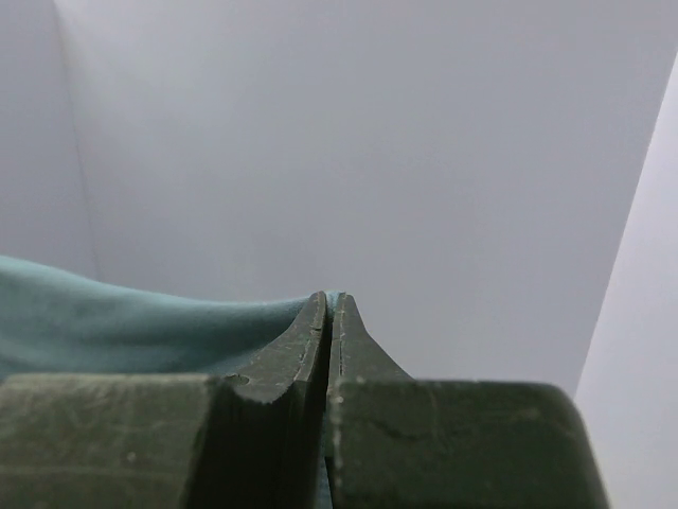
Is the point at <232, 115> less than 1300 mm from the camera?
Yes
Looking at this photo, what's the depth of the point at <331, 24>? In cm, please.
76.0 cm
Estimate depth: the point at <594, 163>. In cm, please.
69.7 cm
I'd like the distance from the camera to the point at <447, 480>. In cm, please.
2.9 cm
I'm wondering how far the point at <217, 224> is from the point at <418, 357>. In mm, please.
557 mm
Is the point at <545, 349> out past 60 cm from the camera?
Yes
